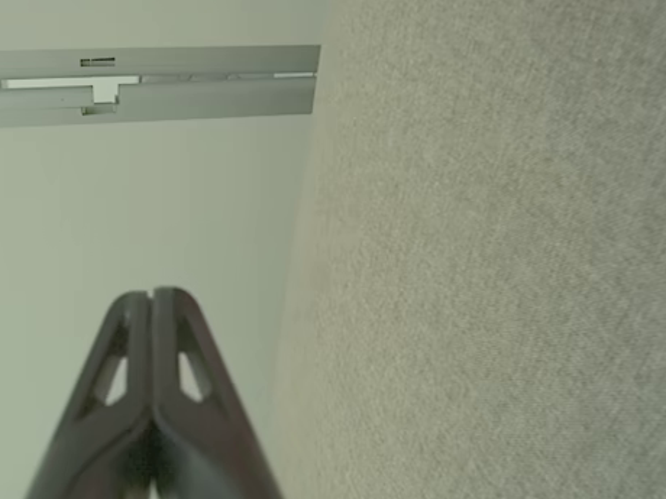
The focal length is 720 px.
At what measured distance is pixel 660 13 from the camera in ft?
0.571

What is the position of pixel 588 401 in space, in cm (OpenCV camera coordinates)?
(6.2, 3.9, 20.4)

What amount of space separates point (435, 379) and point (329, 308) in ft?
0.360

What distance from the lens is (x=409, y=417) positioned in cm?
29.7

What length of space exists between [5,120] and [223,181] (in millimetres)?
223

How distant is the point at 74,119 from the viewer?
0.630 meters

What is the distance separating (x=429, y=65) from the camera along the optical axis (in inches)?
10.46

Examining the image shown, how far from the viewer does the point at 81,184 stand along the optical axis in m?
0.668

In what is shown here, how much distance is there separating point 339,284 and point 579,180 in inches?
6.78

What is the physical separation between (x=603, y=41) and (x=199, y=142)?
532 mm

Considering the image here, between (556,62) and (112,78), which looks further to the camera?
(112,78)

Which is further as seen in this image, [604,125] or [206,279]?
[206,279]

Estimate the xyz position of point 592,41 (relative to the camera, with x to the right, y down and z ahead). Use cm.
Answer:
(6.0, -4.9, 19.3)

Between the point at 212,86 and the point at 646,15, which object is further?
the point at 212,86

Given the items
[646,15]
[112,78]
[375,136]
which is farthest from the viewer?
[112,78]

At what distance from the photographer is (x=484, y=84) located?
23.6 centimetres

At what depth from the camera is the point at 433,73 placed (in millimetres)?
264

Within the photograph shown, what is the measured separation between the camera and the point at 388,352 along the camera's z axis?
1.016ft

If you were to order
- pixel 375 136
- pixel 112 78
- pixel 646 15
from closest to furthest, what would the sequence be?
pixel 646 15 → pixel 375 136 → pixel 112 78

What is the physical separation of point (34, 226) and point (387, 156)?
49.0 centimetres

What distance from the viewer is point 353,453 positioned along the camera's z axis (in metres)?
0.355

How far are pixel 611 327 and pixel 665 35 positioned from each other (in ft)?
0.221

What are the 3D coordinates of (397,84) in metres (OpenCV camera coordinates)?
(0.023, -0.062, 0.290)
